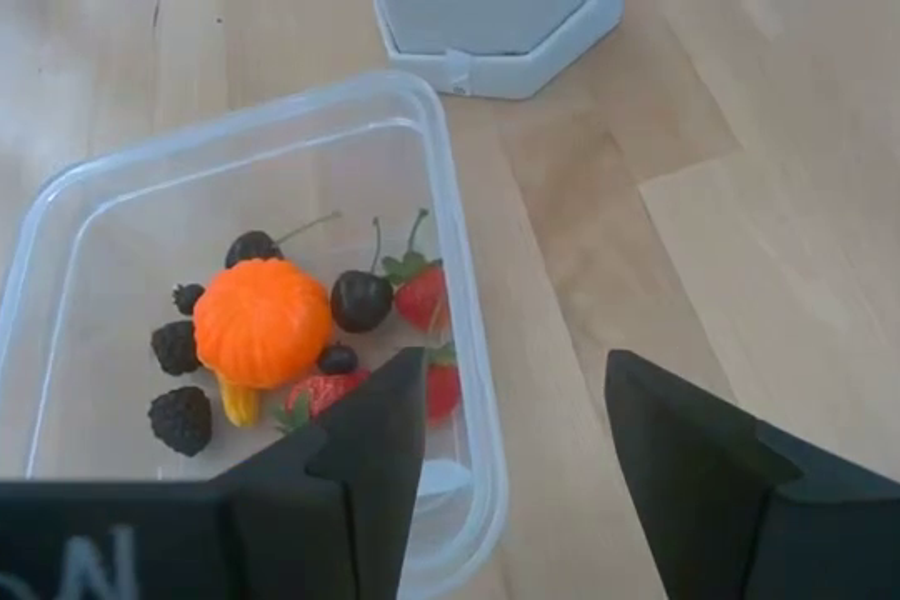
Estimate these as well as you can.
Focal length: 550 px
the tupperware at 137,217 lateral position vs fingertips: left 0.141 metres
the strawberry at 444,382 side-to-side offset relative to the gripper: left 0.018 metres
approach-axis distance from the jaw tips to the tupperware at 137,217: 0.119 metres
gripper advance to level with the strawberry at 444,382: 0.075 metres
EE-frame vertical error the tupperware at 137,217: up 0.010 metres
